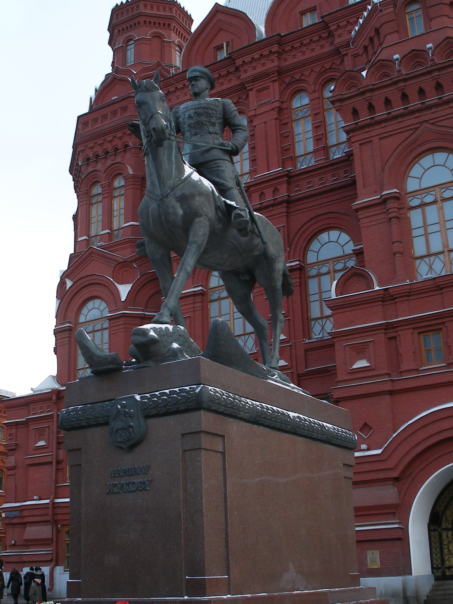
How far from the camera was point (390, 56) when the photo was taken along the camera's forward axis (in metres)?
21.8

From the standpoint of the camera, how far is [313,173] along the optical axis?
2447 cm

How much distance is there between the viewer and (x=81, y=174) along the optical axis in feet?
98.9

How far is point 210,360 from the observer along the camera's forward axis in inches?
245

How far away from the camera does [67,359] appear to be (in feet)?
90.0

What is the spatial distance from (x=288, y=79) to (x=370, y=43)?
3.69m

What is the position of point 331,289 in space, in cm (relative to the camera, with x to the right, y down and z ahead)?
(306, -38, 2262)

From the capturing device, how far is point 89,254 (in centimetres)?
2770

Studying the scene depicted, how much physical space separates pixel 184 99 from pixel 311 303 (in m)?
9.62

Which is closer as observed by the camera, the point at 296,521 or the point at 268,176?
the point at 296,521

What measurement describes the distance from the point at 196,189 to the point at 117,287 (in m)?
19.9

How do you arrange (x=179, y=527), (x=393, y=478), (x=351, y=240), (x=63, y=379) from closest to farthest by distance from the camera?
(x=179, y=527)
(x=393, y=478)
(x=351, y=240)
(x=63, y=379)

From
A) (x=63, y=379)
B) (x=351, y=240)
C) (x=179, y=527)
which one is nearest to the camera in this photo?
(x=179, y=527)

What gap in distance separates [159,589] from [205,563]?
0.41m

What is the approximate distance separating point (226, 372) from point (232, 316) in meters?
17.9

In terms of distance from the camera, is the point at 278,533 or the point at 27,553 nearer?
the point at 278,533

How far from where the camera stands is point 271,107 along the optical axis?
2606 cm

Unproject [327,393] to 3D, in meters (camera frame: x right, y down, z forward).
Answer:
(2.81, 2.56, 21.56)

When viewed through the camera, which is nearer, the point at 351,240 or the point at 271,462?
the point at 271,462

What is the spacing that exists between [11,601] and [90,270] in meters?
11.3

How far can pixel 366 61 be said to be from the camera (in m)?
24.0

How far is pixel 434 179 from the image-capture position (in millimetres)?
20040

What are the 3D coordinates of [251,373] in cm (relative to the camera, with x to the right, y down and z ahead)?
(23, 64, 689)
